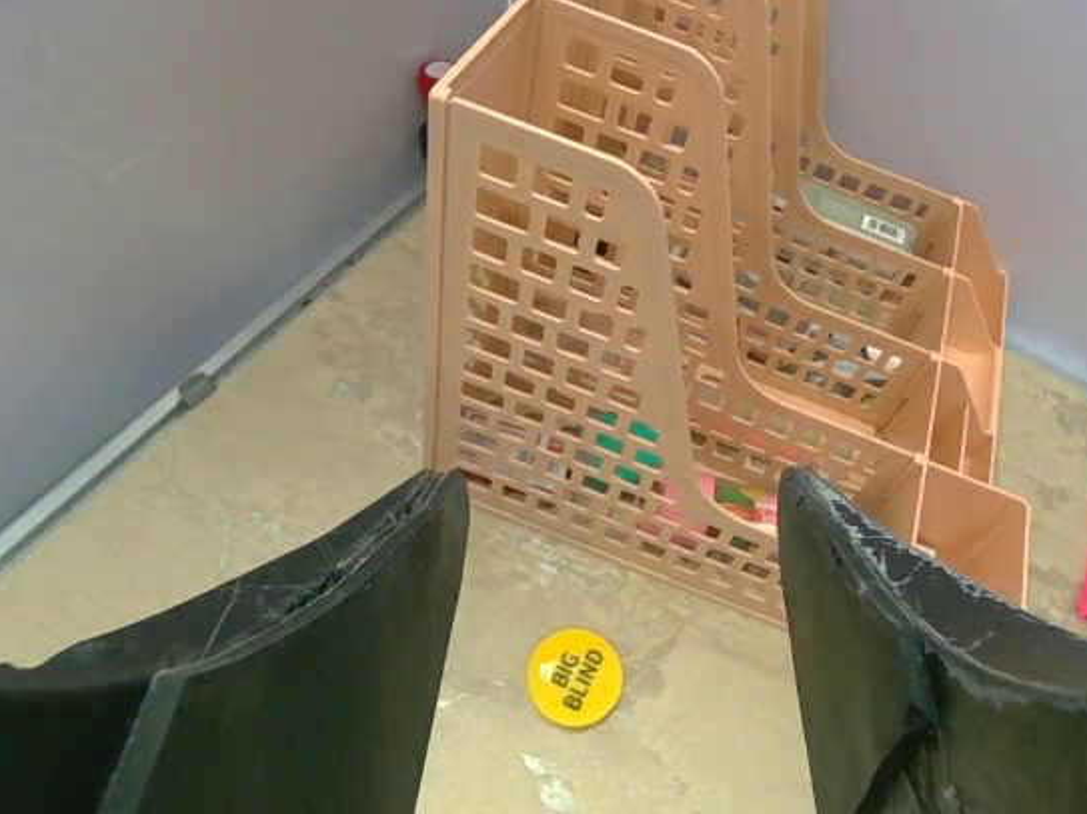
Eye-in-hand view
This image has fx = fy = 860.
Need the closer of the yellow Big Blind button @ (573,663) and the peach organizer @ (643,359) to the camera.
Closer: the peach organizer
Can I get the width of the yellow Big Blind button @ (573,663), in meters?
0.049 meters wide.
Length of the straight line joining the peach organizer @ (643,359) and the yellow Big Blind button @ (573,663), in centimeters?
Looks like 18.8 centimeters.
